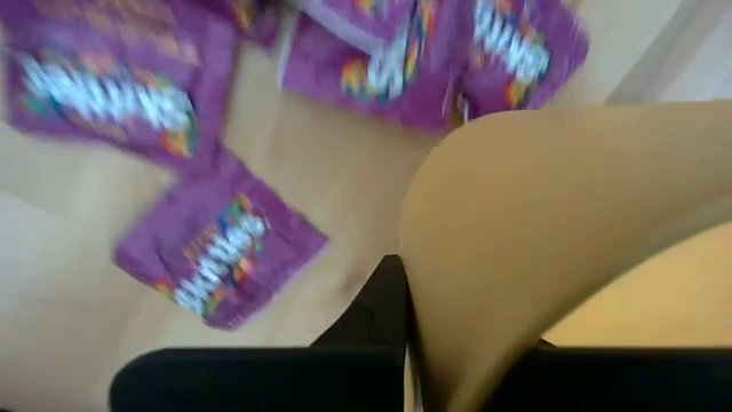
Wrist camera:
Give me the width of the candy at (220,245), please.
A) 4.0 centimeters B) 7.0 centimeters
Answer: B
